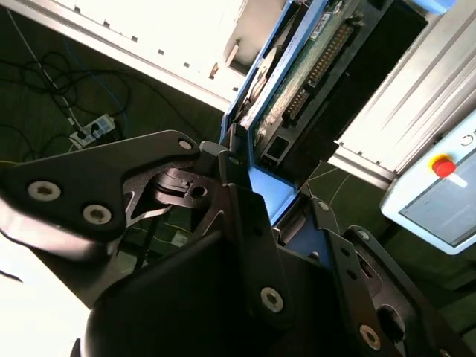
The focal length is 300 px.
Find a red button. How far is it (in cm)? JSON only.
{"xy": [443, 166], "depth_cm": 45.2}
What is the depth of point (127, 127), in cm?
138.2
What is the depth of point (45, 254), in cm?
6.4
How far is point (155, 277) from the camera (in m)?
0.07
